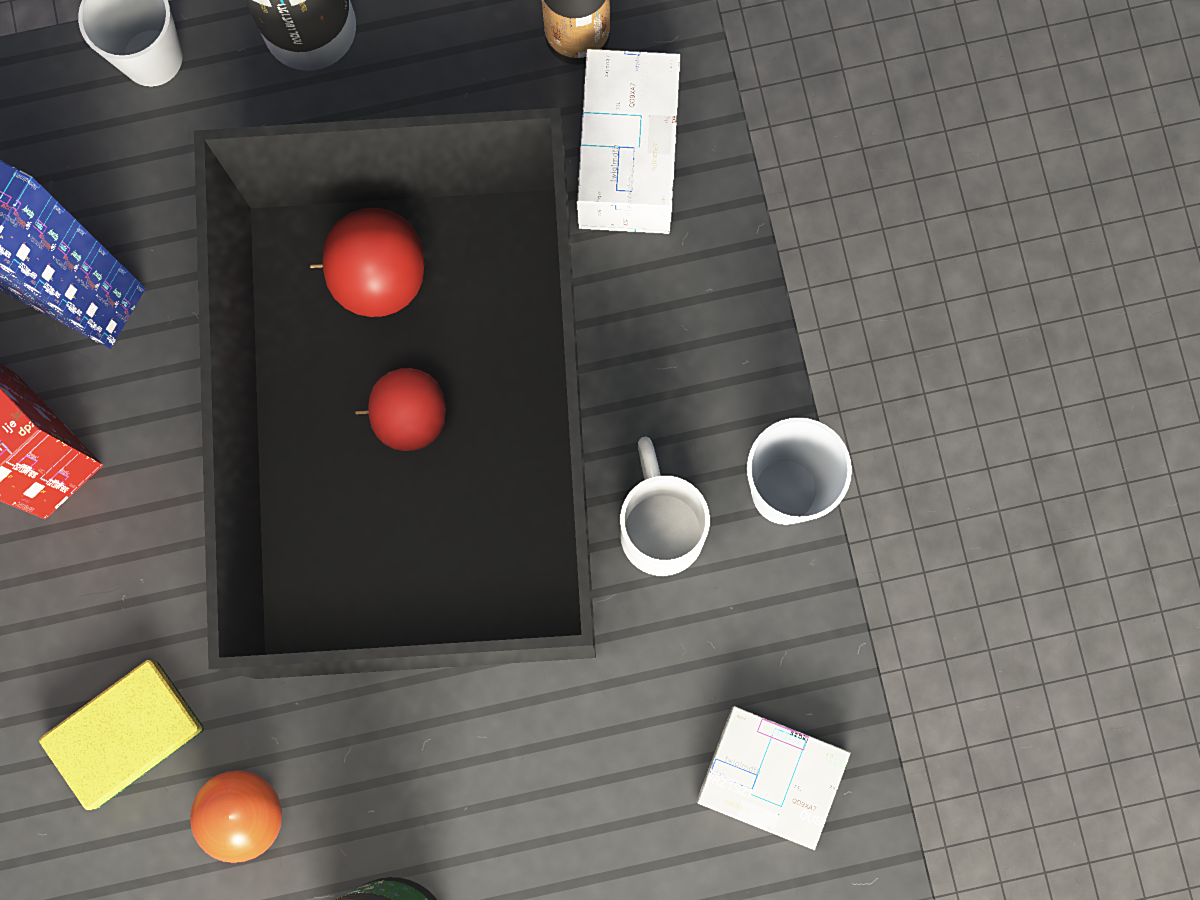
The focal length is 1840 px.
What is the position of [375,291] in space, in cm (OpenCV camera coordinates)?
(-16.9, -11.9, 138.6)

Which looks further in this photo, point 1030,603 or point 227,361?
point 1030,603

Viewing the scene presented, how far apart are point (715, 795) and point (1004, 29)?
1.313 meters

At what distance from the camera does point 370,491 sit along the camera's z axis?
143.2cm

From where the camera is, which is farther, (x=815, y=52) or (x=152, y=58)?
(x=815, y=52)

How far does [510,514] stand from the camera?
1428 millimetres

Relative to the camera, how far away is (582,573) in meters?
1.253

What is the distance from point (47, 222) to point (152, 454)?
26.1cm

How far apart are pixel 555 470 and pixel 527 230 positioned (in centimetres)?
19.4

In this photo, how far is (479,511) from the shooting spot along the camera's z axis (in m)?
1.429

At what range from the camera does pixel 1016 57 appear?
7.620ft

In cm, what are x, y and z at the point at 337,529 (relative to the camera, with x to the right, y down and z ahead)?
(-20.3, 6.2, 142.8)

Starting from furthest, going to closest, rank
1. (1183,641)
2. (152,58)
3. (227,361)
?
(1183,641) → (152,58) → (227,361)

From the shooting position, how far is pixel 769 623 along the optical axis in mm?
1416

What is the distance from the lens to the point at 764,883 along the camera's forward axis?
1.384 metres

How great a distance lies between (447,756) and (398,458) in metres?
0.233

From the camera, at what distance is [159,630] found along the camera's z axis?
141.9cm
